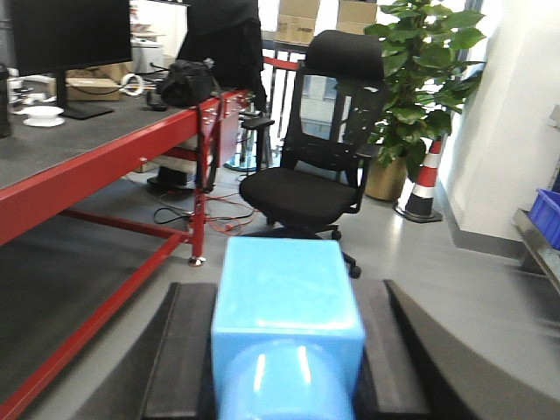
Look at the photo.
Query: What depth does the camera see the surface at (122, 312) at, in metres? No need to be exact.
Result: 1.7
Query: i need the depth for the surface at (71, 316)
(in metres) No need to be exact.
Result: 1.6
Query: Distance of the surface at (31, 342) from the lens, in metres? No need to be exact.
Result: 1.5
Query: The surface at (214, 251) to the surface at (31, 342), how far, in metres? No need to be exact.
Result: 0.9
Query: I want to know how far the surface at (455, 308) is from the surface at (122, 312). (in metres) No need to be exact.
Result: 1.4
